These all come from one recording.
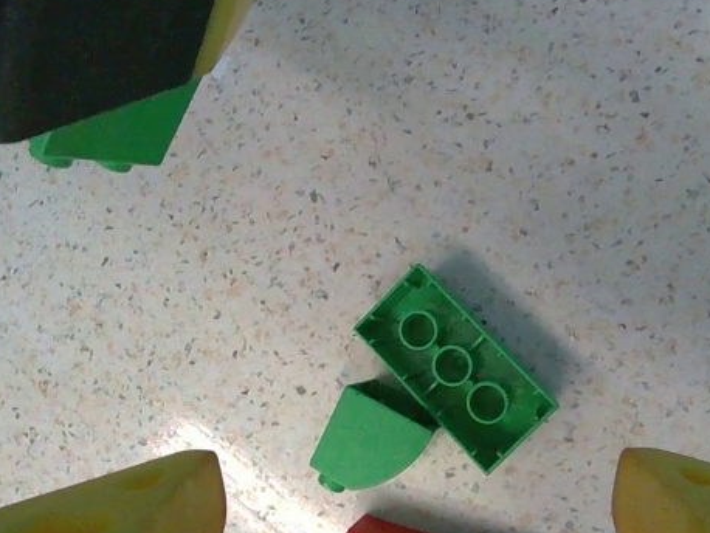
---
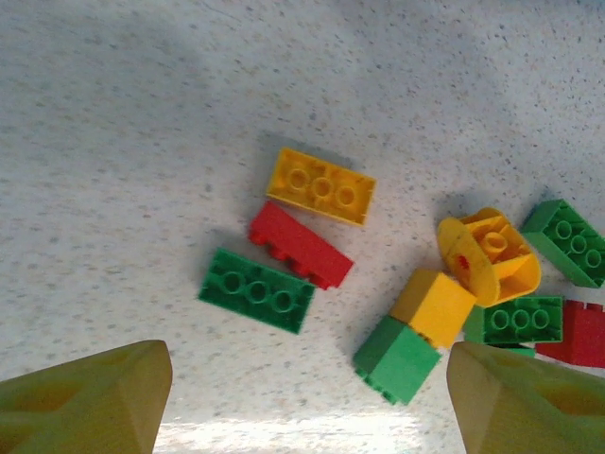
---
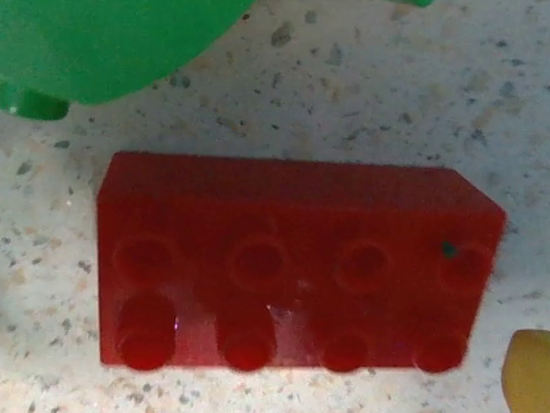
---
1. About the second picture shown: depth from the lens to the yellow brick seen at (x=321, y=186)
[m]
Estimated at 0.232 meters.
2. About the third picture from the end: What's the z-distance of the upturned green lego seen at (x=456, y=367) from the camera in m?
0.200 meters from the camera.
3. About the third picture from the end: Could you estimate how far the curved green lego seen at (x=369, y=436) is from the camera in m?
It's 0.190 meters away.
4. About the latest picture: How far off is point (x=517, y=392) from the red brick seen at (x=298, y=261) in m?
They're about 0.048 meters apart.
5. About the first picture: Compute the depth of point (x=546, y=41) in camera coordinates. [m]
Point (x=546, y=41) sits about 0.218 meters away.
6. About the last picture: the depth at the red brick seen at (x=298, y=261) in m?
I'd say 0.082 meters.
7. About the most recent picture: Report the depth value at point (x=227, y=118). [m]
Depth: 0.089 meters.
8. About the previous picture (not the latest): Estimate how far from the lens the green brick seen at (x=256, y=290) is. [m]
0.221 meters or so.
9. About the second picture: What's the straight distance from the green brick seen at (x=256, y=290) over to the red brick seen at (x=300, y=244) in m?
Best guess: 0.039 meters.
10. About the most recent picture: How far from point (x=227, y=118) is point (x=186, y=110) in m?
Somewhere around 0.007 meters.
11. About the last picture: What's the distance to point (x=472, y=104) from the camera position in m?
Maybe 0.095 meters.
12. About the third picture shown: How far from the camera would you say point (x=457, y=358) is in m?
Approximately 0.090 meters.
